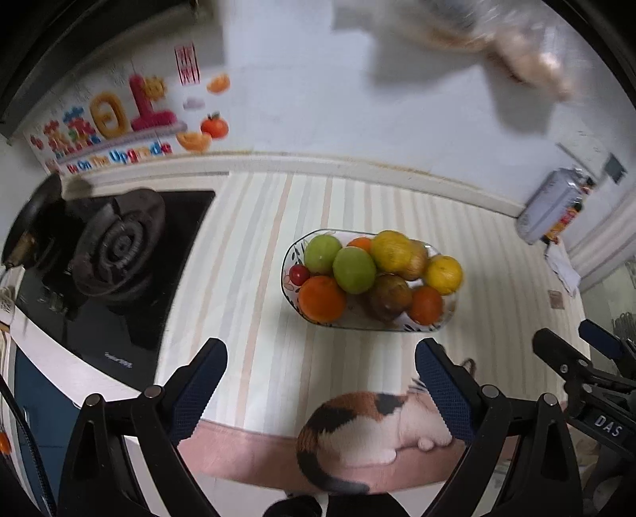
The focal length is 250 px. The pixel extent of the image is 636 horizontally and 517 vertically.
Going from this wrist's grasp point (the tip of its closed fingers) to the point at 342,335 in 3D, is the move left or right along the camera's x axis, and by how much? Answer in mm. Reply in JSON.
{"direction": "right", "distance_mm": 31}

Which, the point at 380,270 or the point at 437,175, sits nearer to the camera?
the point at 380,270

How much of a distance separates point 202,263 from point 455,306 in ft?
1.400

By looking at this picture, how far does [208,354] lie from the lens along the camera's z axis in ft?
0.309

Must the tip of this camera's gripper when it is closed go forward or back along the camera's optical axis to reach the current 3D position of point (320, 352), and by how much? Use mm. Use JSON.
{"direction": "forward", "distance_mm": 190}

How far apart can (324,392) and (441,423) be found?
184 mm

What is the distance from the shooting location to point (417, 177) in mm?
447

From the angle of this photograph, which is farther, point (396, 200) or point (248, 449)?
point (396, 200)

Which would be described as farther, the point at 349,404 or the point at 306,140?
the point at 306,140

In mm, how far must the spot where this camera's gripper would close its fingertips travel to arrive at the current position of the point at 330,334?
210

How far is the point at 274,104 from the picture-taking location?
34.5 cm

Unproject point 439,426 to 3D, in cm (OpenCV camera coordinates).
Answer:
(17.5, 22.8, 27.1)

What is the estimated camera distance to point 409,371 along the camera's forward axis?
0.311 metres

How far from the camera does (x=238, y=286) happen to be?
35.7 centimetres

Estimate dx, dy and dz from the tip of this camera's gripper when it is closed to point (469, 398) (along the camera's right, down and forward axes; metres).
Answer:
(0.053, 0.010, -0.065)

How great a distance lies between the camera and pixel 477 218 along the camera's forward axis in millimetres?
460

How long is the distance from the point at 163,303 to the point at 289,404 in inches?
9.75

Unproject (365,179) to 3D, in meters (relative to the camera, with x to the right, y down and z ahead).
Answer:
(0.095, -0.185, 0.471)

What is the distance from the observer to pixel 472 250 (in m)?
0.417

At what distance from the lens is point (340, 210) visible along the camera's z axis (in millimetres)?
436

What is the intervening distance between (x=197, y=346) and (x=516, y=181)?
707 millimetres

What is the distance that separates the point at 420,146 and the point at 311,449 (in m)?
0.527

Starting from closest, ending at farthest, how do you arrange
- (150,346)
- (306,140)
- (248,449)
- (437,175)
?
(248,449), (150,346), (306,140), (437,175)

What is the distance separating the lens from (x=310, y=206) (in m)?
0.436

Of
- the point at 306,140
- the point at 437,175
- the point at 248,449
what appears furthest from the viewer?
the point at 437,175

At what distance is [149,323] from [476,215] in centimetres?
67.8

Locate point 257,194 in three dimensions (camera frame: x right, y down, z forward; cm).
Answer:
(-12.0, -14.6, 44.5)
